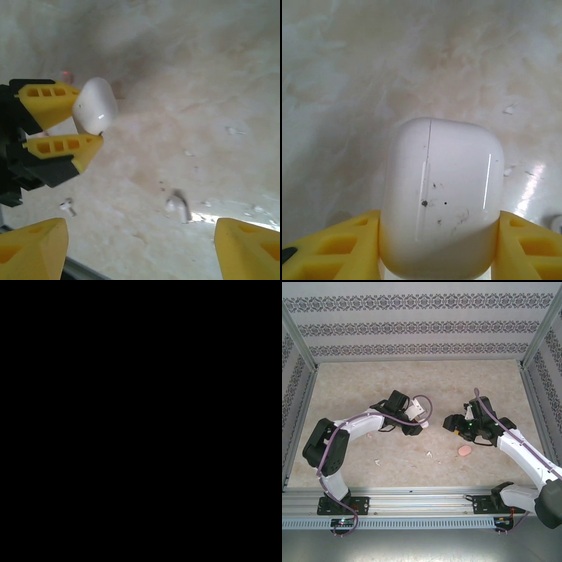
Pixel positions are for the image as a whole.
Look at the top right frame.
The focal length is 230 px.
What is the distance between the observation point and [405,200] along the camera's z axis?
0.076m

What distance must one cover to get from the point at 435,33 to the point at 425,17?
17 mm

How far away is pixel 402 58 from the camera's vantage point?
18.7cm

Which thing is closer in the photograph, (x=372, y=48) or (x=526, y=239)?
(x=526, y=239)

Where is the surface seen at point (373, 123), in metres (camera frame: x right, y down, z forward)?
(-0.035, -0.012, 0.171)

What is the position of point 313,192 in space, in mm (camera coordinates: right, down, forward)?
(-72, 35, 156)

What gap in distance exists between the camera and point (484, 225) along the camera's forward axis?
0.075m

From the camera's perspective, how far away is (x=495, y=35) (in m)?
0.203

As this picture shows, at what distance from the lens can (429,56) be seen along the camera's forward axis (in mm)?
190

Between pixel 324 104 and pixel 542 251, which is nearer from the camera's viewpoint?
pixel 542 251

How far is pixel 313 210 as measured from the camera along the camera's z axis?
0.503 ft

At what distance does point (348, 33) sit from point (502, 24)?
13.6 cm

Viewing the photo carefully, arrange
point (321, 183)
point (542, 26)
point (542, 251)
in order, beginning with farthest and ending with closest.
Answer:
point (542, 26) → point (321, 183) → point (542, 251)

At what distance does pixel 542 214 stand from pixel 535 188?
0.021 m

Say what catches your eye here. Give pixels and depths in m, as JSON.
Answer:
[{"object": "white charging case", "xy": [440, 199], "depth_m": 0.075}]

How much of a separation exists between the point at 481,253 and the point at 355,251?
41 millimetres

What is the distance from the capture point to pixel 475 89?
18.8 cm

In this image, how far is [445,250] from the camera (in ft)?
0.244
